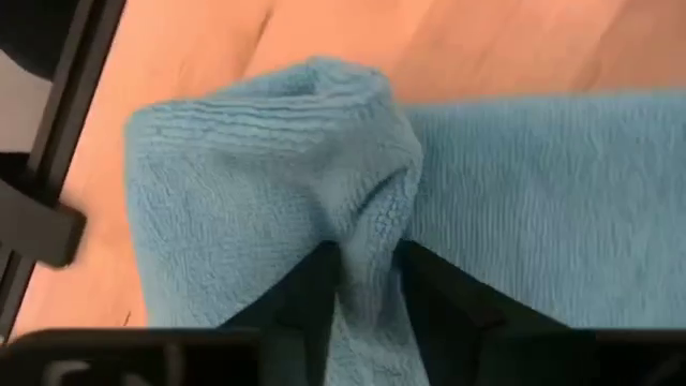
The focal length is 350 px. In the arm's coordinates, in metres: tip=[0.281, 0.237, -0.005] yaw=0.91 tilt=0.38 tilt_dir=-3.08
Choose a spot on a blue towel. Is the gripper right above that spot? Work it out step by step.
Blue towel: at (532, 186)
Where the gripper would land: (375, 254)
Offset right in the picture ≈ 0.045 m
Offset up in the picture ≈ 0.022 m
Picture right, in the arm's axes = (cos(yaw), sin(yaw)) = (cos(0.91), sin(0.91)) = (0.614, 0.790)
Picture up, in the arm's axes = (-sin(yaw), cos(yaw)) = (-0.790, 0.614)
Move = offset right * picture right + offset up * picture up = 0.045 * (0.614, 0.790) + 0.022 * (-0.790, 0.614) = (0.010, 0.049) m
Target = tip + move = (0.281, 0.237) + (0.010, 0.049) = (0.291, 0.286) m
Distance to move = sqrt(0.010^2 + 0.049^2) = 0.050 m
Lined up (within 0.02 m)? 0.050 >= 0.02, so no
